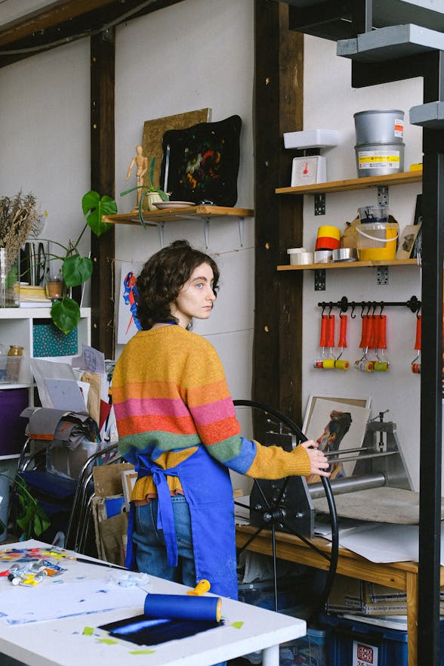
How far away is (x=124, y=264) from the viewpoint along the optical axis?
17.2ft

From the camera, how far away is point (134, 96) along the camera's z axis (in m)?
5.20

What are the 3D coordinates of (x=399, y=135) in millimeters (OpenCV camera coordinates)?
(695, -770, 3651)

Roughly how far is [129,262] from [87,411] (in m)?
1.01

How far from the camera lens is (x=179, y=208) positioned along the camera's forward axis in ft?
14.5

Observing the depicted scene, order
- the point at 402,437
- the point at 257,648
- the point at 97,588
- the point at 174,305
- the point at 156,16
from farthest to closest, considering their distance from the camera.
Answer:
the point at 156,16, the point at 402,437, the point at 174,305, the point at 97,588, the point at 257,648

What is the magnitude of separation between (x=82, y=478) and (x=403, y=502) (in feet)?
4.86

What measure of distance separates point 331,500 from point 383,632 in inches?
23.9

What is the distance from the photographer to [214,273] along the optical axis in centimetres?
295

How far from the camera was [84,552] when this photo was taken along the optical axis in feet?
13.6

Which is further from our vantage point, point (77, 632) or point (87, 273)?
point (87, 273)

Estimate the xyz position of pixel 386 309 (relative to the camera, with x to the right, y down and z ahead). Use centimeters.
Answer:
(69, -10, 386)

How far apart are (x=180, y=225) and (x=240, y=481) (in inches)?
53.4

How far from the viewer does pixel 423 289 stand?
270cm

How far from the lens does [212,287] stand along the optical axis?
9.91 feet

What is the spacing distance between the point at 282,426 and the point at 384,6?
6.64ft

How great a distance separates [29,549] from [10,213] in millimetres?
2801

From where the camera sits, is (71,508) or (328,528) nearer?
(328,528)

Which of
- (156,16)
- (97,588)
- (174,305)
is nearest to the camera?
(97,588)

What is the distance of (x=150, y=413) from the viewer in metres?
2.73

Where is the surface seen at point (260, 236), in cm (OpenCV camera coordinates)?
(18, -44, 430)

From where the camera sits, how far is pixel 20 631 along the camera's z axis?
2042mm

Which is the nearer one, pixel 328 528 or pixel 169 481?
pixel 169 481
